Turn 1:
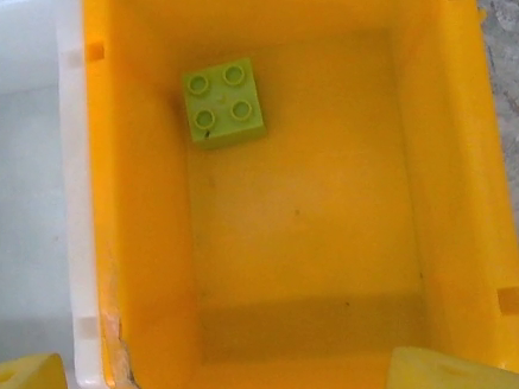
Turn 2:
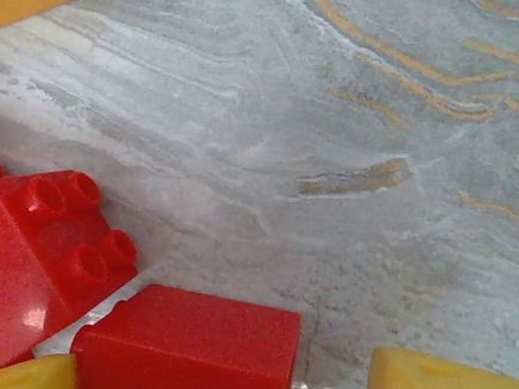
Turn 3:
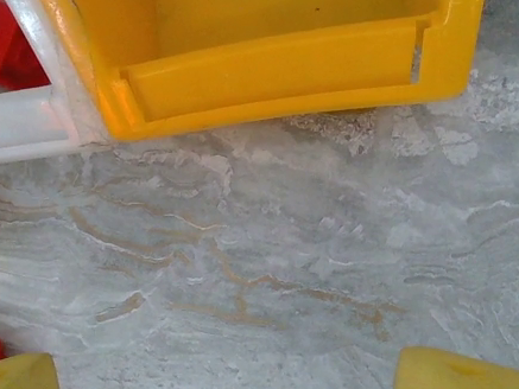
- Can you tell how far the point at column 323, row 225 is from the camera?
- ~0.182 m
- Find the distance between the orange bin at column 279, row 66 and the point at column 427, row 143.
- ~0.068 m
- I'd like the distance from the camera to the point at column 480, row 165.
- ~0.175 m
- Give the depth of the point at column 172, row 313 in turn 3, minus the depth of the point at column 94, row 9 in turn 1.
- 0.040 m
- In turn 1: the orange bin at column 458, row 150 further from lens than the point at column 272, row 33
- No
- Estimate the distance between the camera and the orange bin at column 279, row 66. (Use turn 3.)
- ~0.145 m
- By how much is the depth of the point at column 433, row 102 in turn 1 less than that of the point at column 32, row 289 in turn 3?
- 0.039 m
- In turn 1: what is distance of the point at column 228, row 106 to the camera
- ~0.200 m
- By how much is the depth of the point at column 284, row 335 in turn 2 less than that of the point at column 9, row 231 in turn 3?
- 0.108 m
